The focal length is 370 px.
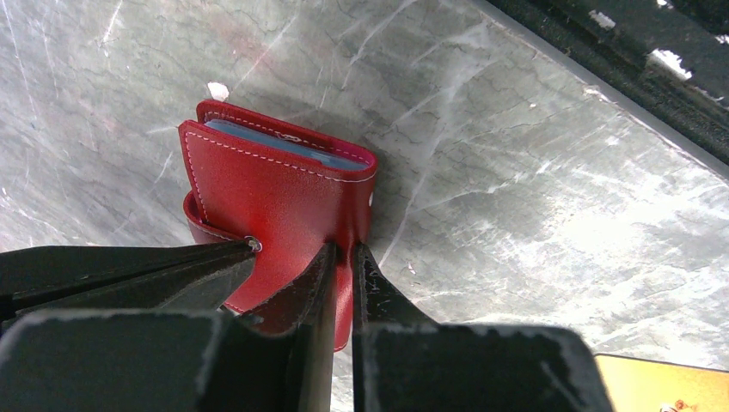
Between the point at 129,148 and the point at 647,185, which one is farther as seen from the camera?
the point at 129,148

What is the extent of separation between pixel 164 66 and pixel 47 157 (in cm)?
14.3

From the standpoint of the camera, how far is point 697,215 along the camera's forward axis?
0.098 m

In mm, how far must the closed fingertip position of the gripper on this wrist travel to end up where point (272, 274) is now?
42

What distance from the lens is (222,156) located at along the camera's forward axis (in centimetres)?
13.2

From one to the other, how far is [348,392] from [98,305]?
0.327 feet

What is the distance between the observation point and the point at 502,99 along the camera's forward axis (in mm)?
103

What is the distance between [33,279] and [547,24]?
16.4 centimetres

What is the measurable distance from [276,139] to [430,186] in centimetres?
5.7

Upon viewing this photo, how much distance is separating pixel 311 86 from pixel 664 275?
0.125 metres

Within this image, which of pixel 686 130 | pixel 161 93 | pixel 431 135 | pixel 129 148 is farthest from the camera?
pixel 129 148

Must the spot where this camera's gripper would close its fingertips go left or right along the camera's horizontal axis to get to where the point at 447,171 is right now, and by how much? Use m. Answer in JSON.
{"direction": "right", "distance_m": 0.033}

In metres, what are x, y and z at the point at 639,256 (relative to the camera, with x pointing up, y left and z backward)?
(-0.014, -0.083, -0.110)

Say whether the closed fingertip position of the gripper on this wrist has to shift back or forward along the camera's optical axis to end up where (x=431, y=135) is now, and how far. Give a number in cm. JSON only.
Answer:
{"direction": "back", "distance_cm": 3.2}

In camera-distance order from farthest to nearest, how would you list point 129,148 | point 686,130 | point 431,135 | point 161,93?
point 129,148
point 161,93
point 431,135
point 686,130

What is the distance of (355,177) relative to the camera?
0.122 meters

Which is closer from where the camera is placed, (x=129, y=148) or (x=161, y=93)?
(x=161, y=93)

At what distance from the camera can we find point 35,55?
0.584 feet

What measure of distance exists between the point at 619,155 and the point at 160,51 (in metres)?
0.162

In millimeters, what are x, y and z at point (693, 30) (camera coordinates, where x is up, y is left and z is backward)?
(38, -71, -79)

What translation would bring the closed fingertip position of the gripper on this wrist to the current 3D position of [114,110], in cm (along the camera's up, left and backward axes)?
(6.4, 11.3, -2.6)

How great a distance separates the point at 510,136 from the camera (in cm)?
10.7

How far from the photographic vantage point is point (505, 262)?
0.131 m

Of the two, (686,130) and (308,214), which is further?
(308,214)

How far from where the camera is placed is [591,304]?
12.6 cm

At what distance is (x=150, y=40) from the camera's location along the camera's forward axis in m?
0.143

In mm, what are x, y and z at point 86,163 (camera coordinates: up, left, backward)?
(26, 160, -212)
